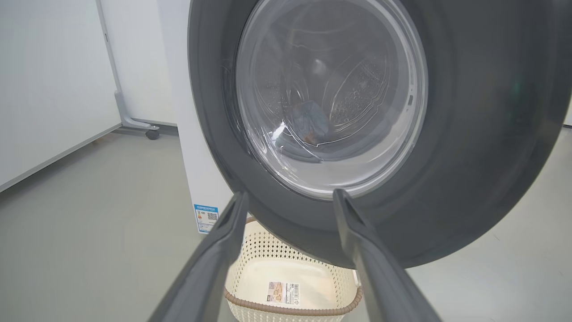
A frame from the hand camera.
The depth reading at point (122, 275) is 469 mm.
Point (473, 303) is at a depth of 695 mm.
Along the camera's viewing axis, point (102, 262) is 475 mm out.
